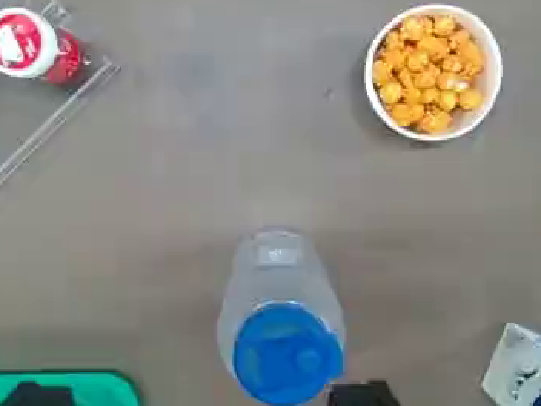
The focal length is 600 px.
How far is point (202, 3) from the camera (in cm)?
57.6
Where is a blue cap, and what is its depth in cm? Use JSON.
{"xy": [288, 354], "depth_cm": 35.8}
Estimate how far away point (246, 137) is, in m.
0.59
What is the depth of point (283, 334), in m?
0.36
